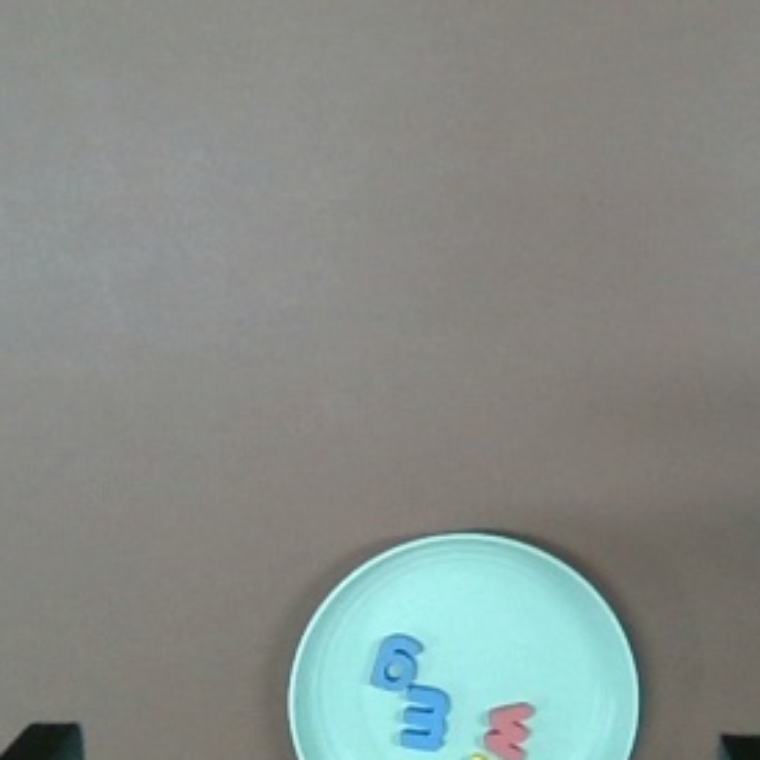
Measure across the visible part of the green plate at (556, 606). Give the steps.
Real span ≈ 20.1 cm
Edges: (288, 703), (639, 703)
Span in pixels = 639 - 288 = 351 px
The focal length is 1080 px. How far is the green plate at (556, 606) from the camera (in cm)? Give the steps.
Depth = focal length * real span / span in pixels = 1080 * 20.1 / 351 = 61.8 cm
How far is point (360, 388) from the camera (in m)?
0.62
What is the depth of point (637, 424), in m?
0.62
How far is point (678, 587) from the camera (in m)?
0.63
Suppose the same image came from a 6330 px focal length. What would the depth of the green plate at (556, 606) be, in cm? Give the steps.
Depth = focal length * real span / span in pixels = 6330 * 20.1 / 351 = 362.5 cm
